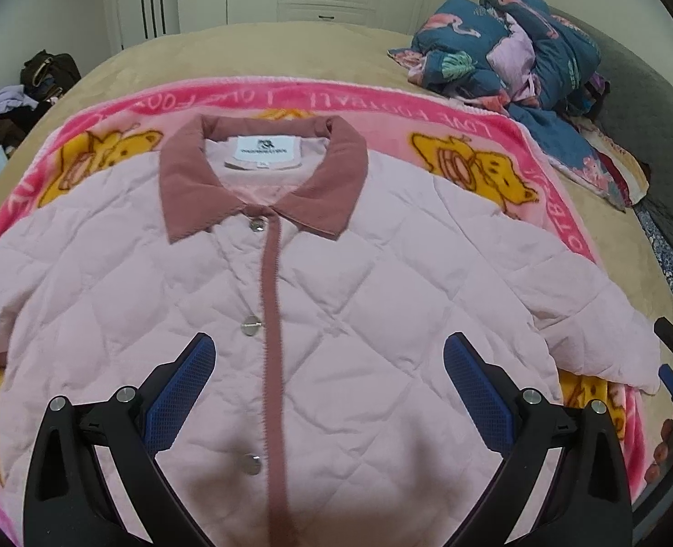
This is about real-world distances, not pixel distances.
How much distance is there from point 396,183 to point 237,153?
18.4 centimetres

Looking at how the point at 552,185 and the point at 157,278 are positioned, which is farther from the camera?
the point at 552,185

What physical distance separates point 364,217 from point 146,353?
222mm

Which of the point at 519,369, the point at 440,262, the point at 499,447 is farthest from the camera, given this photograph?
the point at 440,262

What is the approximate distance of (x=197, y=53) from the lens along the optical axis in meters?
0.599

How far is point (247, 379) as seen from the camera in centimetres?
17.6

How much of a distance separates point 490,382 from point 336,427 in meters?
0.123

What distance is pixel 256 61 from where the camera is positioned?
1.842 feet

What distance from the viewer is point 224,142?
0.298 meters

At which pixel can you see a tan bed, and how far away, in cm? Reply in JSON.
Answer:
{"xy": [282, 52], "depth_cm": 62.3}

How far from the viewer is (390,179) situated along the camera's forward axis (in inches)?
11.44

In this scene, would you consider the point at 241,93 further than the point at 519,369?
Yes

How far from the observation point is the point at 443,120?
459 millimetres

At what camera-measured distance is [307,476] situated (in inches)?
5.73

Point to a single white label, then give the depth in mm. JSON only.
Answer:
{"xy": [268, 152], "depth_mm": 297}

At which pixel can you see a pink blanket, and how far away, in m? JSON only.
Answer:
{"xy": [501, 129], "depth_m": 0.498}

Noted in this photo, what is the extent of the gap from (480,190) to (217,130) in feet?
1.211

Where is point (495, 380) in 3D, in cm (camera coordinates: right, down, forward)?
(5.2, 3.5, 7.6)

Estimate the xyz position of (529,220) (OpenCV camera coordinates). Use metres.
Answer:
(0.280, -0.072, 0.331)

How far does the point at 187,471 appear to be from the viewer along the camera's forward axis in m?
0.131
